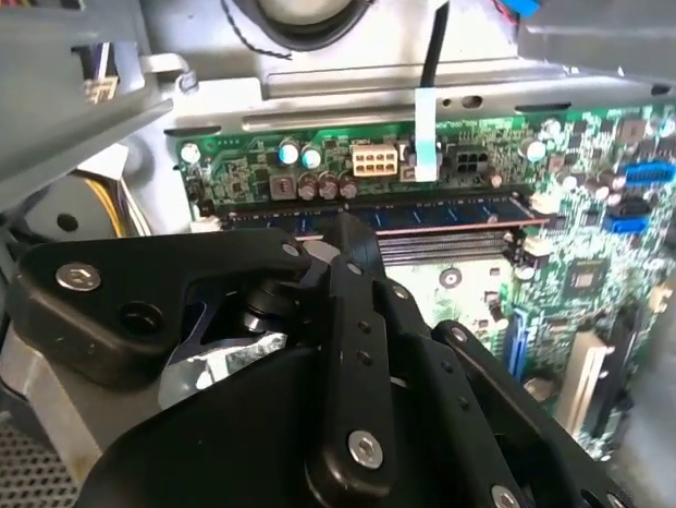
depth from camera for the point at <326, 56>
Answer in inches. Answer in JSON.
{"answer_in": 7.2}

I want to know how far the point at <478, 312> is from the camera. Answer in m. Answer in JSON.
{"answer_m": 0.235}

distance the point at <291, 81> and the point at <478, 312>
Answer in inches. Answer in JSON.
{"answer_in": 6.0}

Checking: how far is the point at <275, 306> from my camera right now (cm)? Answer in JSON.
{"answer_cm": 10.7}

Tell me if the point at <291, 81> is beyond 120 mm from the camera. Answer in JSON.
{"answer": true}

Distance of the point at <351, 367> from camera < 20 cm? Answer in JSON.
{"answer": true}

